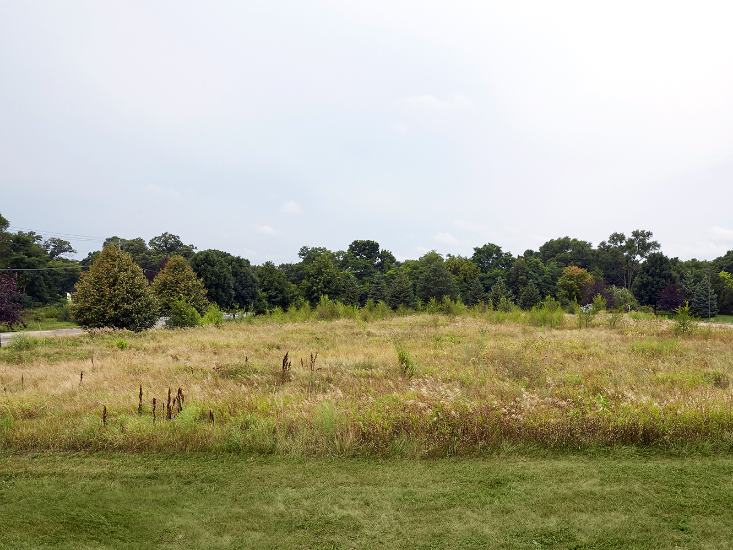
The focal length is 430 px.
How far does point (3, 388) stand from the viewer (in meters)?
8.09

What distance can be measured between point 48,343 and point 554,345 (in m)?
16.6

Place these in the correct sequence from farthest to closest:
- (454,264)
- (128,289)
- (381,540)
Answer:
(454,264)
(128,289)
(381,540)

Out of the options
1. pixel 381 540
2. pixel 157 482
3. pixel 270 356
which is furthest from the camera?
pixel 270 356

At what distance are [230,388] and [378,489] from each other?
418 centimetres

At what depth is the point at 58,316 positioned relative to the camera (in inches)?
1736

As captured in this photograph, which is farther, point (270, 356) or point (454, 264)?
point (454, 264)

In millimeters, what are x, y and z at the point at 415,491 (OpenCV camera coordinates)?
(434, 1864, 3649)

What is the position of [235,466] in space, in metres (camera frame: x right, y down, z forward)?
(-1.30, 1.94, 4.42)

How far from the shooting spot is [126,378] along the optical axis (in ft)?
27.9

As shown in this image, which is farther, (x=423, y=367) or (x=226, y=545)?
(x=423, y=367)

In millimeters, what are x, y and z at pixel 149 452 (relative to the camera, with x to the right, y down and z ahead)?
(-2406, 1990, 4980)

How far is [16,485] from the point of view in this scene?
418 cm

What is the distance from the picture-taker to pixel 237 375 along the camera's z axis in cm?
863

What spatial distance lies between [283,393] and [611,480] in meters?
4.61

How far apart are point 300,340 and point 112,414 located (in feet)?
30.8

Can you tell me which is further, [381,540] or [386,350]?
[386,350]

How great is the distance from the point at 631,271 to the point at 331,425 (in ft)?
250

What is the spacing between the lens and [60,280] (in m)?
59.6

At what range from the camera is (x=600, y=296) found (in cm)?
2371

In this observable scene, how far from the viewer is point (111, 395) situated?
7.05 meters

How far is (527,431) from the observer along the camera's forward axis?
15.6 feet

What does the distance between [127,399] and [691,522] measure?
711 centimetres
